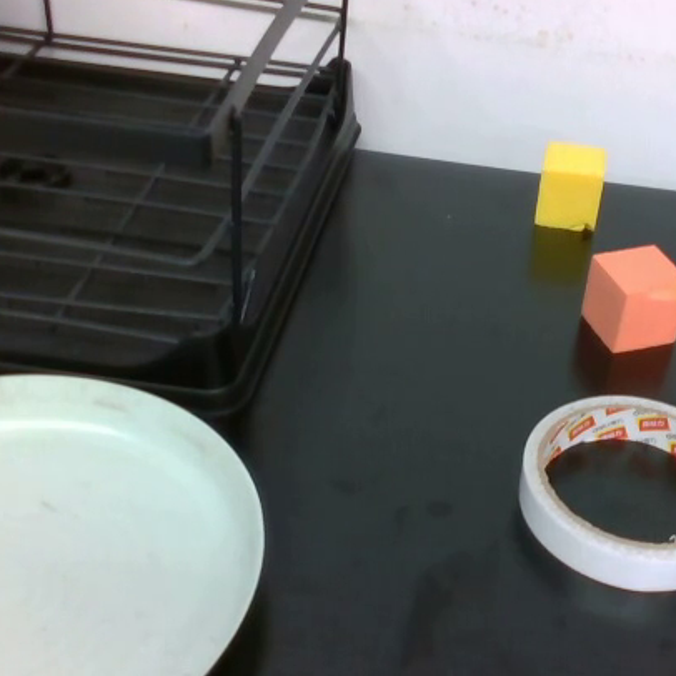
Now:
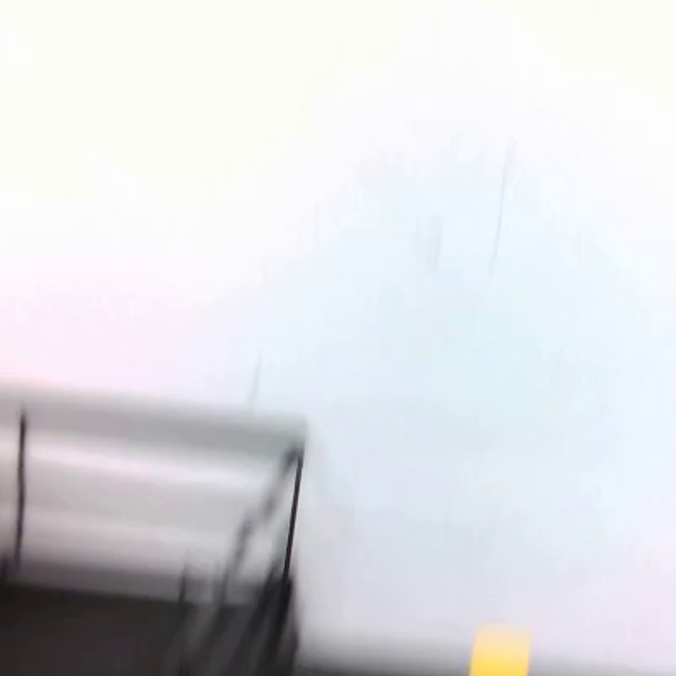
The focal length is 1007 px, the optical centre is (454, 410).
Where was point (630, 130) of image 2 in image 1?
out of view
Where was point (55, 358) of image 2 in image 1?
out of view
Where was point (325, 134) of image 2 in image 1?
out of view
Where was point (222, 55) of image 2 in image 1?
out of view
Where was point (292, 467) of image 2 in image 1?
out of view
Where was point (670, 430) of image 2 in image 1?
out of view
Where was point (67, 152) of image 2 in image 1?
out of view
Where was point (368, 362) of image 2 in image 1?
out of view
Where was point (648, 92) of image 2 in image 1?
out of view
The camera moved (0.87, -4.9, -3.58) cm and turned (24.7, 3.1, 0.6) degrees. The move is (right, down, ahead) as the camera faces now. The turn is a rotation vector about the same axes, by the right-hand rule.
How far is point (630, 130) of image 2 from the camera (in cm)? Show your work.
In image 1: out of view, so can't triangulate
Estimated depth ≈ 61.4 cm
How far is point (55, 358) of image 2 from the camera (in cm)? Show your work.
In image 1: out of view, so can't triangulate
Estimated depth ≈ 67.3 cm
